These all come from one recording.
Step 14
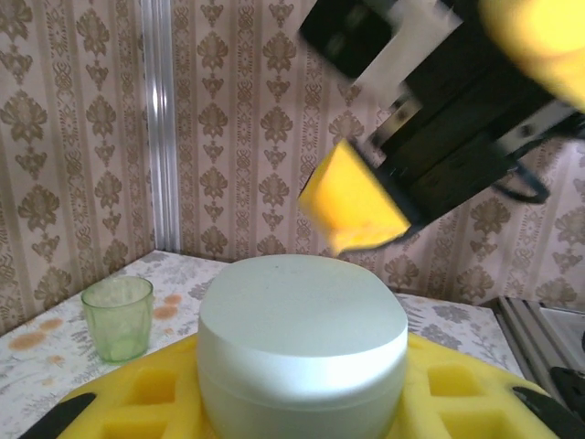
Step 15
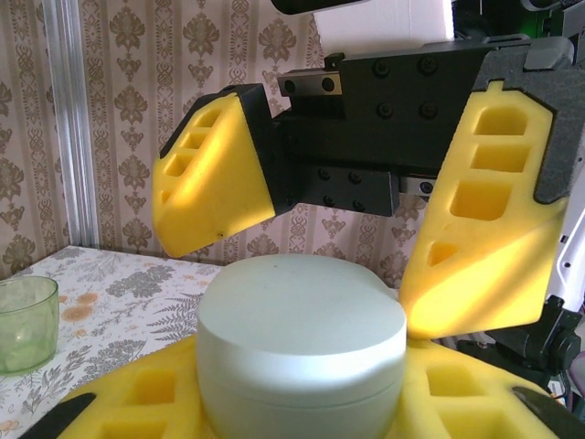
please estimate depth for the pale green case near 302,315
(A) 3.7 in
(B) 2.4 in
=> B
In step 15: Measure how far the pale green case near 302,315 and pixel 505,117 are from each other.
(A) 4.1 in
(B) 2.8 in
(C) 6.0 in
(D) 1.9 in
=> B
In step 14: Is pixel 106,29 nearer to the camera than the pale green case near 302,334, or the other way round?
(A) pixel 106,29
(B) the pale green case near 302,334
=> B
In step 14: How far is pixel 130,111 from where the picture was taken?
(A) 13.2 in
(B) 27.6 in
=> B
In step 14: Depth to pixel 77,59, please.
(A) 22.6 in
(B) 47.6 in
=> A
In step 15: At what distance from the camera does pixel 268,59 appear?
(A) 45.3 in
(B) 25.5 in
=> B
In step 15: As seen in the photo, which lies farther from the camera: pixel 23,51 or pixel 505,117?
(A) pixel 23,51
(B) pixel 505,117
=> A
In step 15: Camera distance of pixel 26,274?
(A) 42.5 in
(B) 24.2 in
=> B
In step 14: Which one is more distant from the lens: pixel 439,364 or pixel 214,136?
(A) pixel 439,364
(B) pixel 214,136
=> B
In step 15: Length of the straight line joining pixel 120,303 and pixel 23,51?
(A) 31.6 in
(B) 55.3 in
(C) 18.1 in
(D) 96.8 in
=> C
